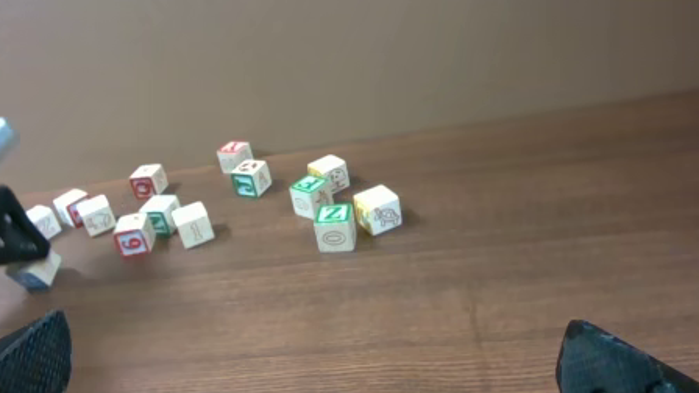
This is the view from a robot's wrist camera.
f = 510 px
If the mostly plain white cube seen at (92,208) were packed so it is in the same image column as the dog cube seen at (376,201), would that mean pushing it right? -> yes
If the mostly plain white cube seen at (92,208) tows the dog cube seen at (376,201) behind it, which way is the pair heading in the image, right or left? -> left
